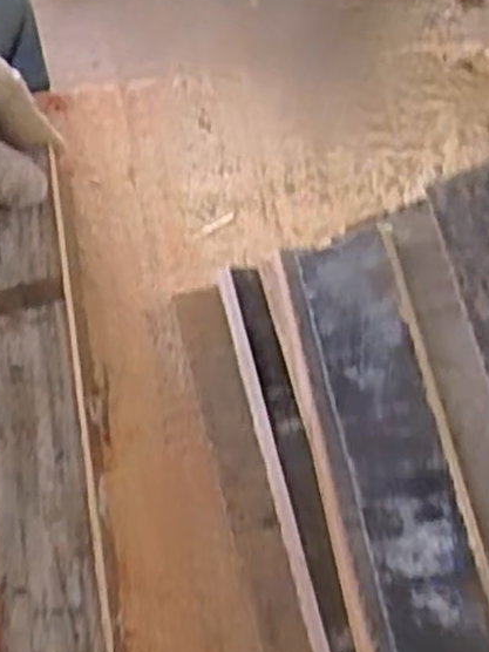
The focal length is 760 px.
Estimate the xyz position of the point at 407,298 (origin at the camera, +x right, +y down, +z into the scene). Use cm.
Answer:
(7.6, -1.4, 36.5)

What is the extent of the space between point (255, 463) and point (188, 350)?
74 mm

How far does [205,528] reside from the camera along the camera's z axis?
431 millimetres

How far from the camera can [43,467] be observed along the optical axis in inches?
14.74

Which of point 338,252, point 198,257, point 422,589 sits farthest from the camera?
point 198,257

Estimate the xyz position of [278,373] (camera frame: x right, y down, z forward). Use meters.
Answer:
(0.018, 0.025, 0.423)

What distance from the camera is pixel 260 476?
0.420 meters

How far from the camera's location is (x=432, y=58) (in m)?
0.507

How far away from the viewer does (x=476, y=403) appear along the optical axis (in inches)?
13.93

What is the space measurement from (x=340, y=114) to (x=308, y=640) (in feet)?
1.006

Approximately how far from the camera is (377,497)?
1.198ft

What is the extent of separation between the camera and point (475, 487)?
0.355m

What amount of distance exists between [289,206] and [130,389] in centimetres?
15.1

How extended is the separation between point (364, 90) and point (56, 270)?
24.0 centimetres

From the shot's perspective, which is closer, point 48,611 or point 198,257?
point 48,611

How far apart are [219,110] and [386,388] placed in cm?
22.6

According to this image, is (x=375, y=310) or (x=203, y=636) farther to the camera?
(x=203, y=636)

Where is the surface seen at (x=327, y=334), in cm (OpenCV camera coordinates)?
(4.1, 0.3, 38.4)

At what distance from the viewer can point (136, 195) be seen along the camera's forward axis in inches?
18.76

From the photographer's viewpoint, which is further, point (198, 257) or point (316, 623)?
point (198, 257)

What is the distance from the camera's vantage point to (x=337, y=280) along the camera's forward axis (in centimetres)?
38.3

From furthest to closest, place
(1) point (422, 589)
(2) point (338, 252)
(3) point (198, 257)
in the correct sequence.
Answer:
(3) point (198, 257), (2) point (338, 252), (1) point (422, 589)

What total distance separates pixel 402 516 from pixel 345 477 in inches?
1.28
